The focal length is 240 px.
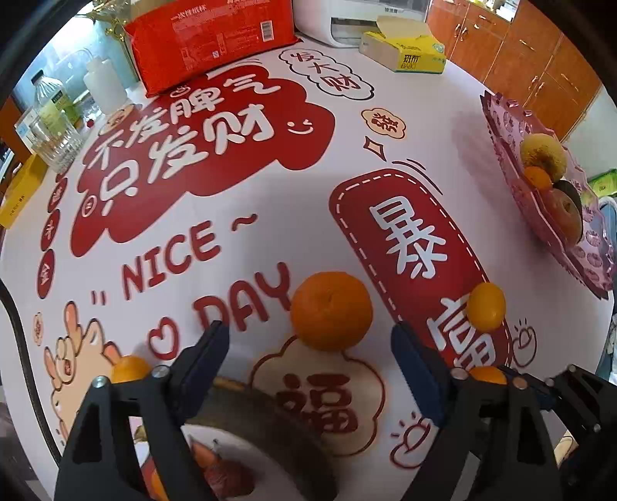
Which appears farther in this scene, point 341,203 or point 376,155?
point 376,155

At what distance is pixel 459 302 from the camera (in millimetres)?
151

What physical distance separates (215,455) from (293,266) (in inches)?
5.74

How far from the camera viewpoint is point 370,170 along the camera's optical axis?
0.190 metres

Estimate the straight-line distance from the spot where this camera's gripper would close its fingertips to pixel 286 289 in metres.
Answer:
0.031

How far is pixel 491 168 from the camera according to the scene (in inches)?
8.07

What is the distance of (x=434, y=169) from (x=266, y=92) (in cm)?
21.5

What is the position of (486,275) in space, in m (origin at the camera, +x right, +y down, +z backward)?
(0.152, 0.012, -0.158)

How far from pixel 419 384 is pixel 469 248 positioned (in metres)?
0.143

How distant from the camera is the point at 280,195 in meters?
0.179

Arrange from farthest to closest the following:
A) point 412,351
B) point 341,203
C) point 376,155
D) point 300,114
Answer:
point 300,114, point 376,155, point 341,203, point 412,351

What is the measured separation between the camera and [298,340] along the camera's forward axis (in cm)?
14.2

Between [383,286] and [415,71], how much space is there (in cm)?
39.4

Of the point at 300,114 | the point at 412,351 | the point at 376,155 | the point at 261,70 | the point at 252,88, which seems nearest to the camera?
the point at 412,351

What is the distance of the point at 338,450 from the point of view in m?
0.116

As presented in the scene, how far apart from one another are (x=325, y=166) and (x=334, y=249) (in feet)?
0.255

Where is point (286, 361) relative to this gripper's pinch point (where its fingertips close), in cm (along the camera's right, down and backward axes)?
(-1.2, 2.7, -0.7)

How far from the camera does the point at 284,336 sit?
143 millimetres

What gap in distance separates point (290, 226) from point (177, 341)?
115mm

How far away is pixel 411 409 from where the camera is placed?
0.125 m

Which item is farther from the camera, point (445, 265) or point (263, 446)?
point (445, 265)

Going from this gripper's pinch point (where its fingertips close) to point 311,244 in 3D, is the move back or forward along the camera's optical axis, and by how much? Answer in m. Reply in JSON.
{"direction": "forward", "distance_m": 0.034}

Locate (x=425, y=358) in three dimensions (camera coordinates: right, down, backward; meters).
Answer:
(0.046, 0.037, -0.078)

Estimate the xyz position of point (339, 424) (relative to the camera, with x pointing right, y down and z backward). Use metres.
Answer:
(0.020, 0.103, -0.123)

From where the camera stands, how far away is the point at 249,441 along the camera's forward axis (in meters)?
0.098

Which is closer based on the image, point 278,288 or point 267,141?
point 278,288

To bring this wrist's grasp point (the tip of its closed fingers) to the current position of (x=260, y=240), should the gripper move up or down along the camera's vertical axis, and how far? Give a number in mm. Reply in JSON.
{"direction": "up", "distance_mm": 49}
